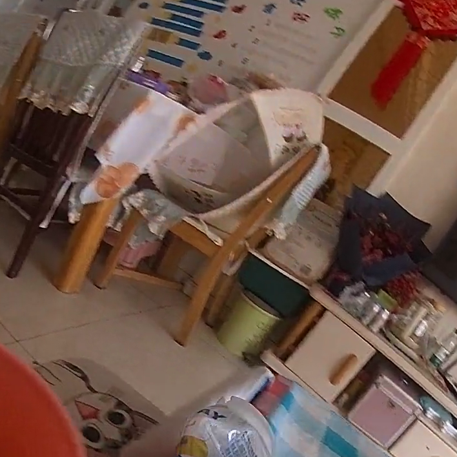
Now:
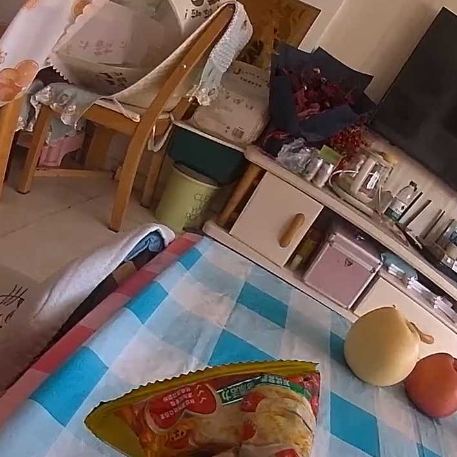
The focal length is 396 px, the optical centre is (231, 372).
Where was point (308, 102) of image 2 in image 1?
[372, 248]
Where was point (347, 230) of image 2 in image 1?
[393, 374]
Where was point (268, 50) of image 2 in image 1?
[340, 189]
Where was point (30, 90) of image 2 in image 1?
[125, 192]
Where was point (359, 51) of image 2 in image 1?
[421, 198]
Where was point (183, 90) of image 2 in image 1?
[263, 222]
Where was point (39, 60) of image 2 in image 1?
[140, 165]
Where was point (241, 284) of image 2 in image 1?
[324, 428]
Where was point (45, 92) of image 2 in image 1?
[138, 197]
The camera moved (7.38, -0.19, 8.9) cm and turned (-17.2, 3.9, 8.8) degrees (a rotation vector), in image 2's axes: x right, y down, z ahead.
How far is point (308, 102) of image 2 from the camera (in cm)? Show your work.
Same point in image 1: (372, 248)
Lens distortion: too large to triangulate
Estimated depth ≈ 112.8 cm
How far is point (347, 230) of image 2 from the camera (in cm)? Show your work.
Same point in image 1: (393, 374)
Lens distortion: too large to triangulate
Estimated depth ≈ 136.8 cm
